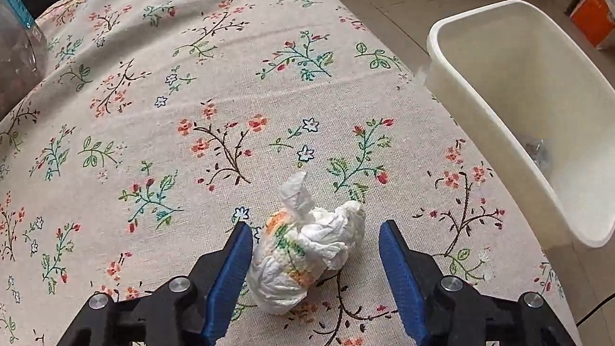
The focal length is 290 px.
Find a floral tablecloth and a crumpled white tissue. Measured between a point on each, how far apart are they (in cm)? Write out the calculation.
Floral tablecloth: pixel (179, 109), depth ≈ 16.3 cm
Crumpled white tissue: pixel (306, 249), depth ≈ 10.6 cm
Offset in the image plane ≈ 10.3 cm
Depth offset = 16.3 − 10.6 = 5.7 cm
Total distance = √(offset in the image plane² + depth offset²) = √(10.3² + 5.7²) = 11.8 cm
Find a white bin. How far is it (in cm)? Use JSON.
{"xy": [492, 32], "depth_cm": 24.7}
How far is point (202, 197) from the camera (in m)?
0.141
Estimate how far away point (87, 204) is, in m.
0.135
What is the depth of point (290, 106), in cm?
16.4
